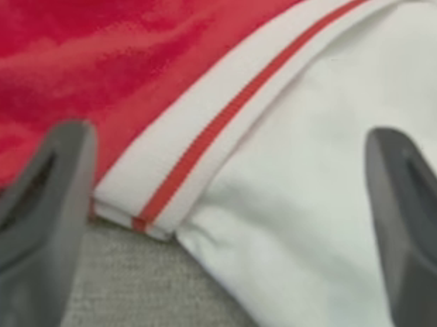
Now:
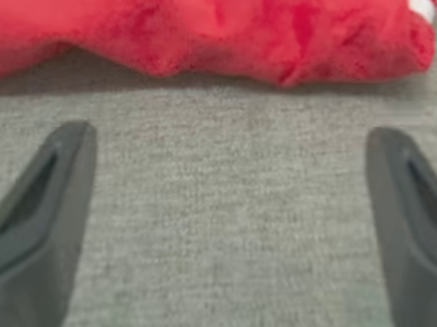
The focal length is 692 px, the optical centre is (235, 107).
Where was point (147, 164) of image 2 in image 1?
hidden
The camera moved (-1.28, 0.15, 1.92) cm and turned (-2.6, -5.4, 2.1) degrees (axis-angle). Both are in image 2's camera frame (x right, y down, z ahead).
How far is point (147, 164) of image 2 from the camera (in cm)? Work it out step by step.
In image 1: hidden, so can't triangulate
Depth ≈ 15.2 cm
